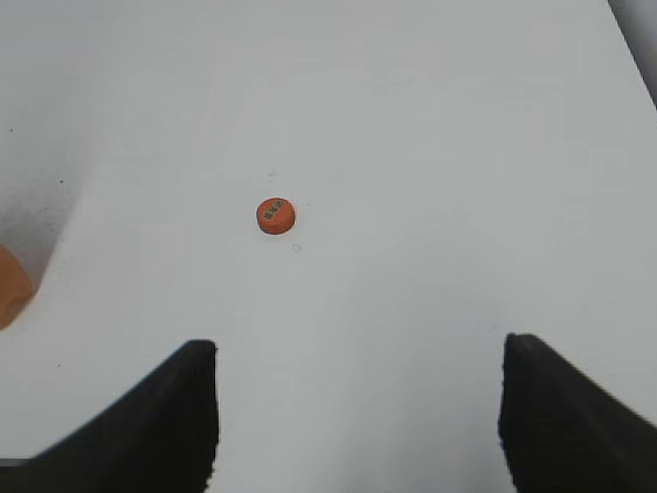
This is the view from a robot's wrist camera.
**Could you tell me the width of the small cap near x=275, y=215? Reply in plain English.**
The breadth of the small cap near x=275, y=215 is about 0.029 meters.

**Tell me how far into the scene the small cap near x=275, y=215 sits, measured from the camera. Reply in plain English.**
The depth of the small cap near x=275, y=215 is 0.429 meters.

